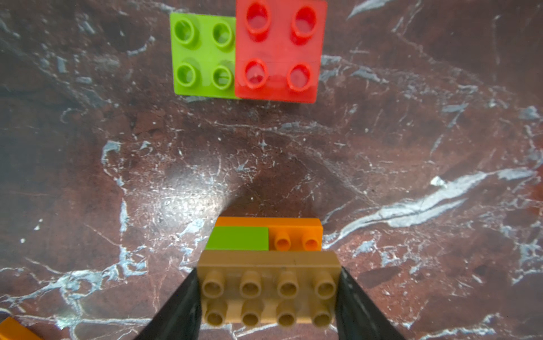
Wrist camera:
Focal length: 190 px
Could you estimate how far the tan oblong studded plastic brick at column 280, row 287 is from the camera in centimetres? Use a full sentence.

The range from the camera to the tan oblong studded plastic brick at column 280, row 287 is 8.1 cm.

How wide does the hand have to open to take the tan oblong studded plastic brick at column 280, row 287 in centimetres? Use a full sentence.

A gripper closing on the tan oblong studded plastic brick at column 280, row 287 needs an opening of about 3.2 cm.

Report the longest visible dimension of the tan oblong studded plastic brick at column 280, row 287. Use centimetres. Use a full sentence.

The estimated length of the tan oblong studded plastic brick at column 280, row 287 is 5.8 cm.

